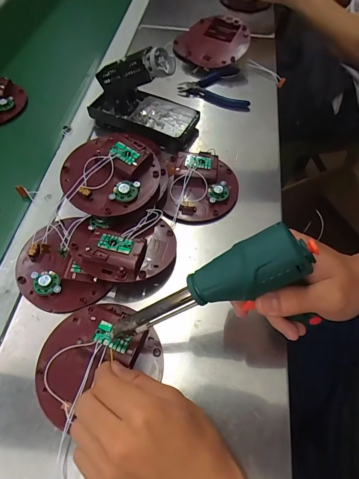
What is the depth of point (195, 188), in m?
0.41
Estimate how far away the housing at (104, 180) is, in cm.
38.2
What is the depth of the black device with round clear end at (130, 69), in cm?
43.8
